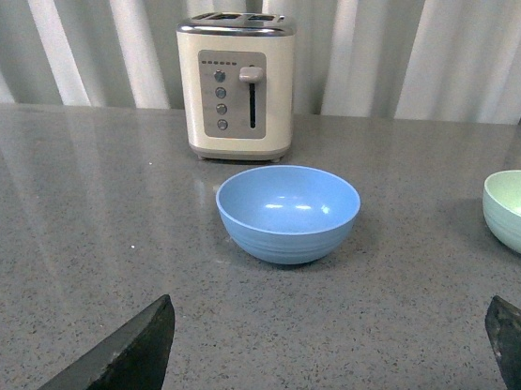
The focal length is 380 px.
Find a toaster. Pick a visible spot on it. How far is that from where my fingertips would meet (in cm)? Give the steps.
Where the fingertips would meet: at (324, 309), depth ≈ 10.2 cm
Toaster: at (237, 55), depth ≈ 46.5 cm
Forward = object depth - fingertip depth = 46.5 - 10.2 = 36.3 cm
Right of the fingertips ≈ -7.7 cm
Down from the fingertips ≈ -23.9 cm
Distance = √(forward² + right² + down²) = √(36.3² + (-7.7)² + (-23.9)²) = 44.1 cm
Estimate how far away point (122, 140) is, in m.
0.64
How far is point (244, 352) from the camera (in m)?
0.27
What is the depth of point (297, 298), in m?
0.32
